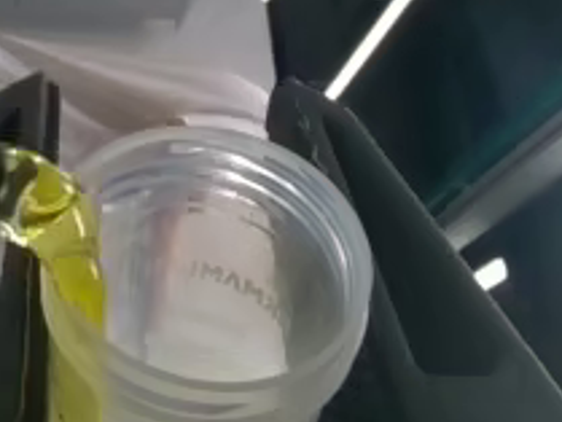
- Compared with the spot at 426,103, is the spot at 531,162 farther from the camera? Return a boolean.
- False
- What's the range from the camera to the spot at 552,181 (m)?
- 4.23 m
- The spot at 501,262 further away than the spot at 47,28? Return a boolean.
- True
- What's the depth to the spot at 423,49 (m)?
- 5.00 m
- What's the distance from my viewpoint to the spot at 501,52 (m)?
- 4.45 m
